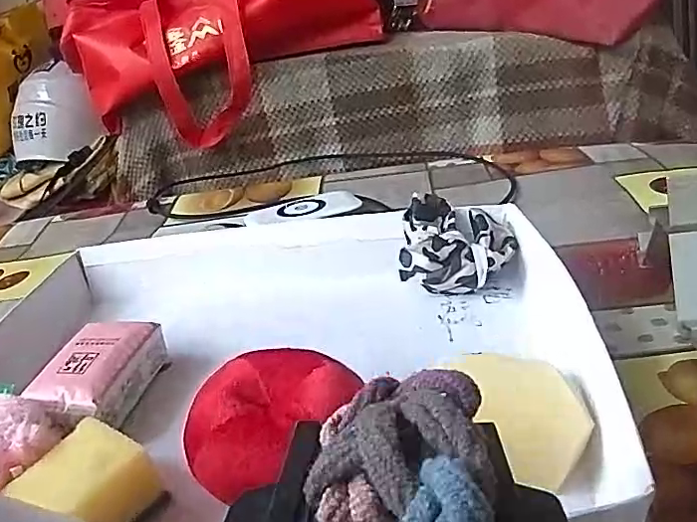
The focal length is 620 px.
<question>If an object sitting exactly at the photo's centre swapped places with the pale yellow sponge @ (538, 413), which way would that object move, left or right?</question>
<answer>Right</answer>
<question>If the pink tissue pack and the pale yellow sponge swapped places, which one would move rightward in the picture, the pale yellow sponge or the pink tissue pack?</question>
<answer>The pink tissue pack</answer>
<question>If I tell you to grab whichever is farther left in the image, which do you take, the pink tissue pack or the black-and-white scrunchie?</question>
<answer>The pink tissue pack</answer>
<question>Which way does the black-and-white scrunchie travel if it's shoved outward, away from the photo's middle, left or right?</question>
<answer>Right</answer>
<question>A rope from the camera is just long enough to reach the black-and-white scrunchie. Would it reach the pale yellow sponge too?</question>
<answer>Yes</answer>
